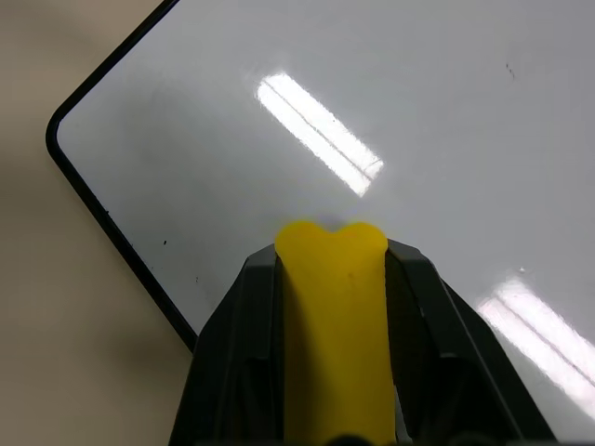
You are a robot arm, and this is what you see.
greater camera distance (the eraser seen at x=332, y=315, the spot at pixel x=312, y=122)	The spot at pixel x=312, y=122
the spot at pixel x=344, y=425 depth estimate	0.078 m
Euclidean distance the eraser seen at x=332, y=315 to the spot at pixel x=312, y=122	0.065 m
